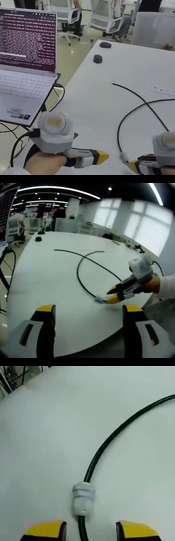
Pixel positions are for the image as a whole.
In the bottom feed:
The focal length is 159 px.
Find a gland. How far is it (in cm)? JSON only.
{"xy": [82, 499], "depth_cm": 14.3}
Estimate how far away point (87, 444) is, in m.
0.199
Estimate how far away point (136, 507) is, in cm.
14.1
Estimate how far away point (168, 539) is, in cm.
11.5
